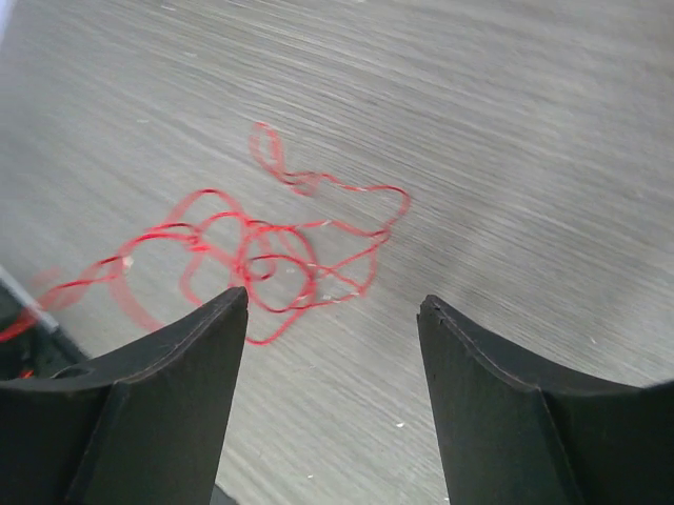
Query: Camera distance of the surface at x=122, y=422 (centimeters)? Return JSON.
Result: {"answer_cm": 7}
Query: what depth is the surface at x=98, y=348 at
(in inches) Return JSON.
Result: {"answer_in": 15}
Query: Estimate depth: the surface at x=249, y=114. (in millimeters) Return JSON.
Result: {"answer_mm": 321}
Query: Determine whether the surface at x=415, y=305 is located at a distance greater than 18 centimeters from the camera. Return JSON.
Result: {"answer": true}
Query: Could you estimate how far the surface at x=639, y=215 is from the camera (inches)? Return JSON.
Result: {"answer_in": 9}
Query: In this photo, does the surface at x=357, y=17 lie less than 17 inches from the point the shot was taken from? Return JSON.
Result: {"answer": true}
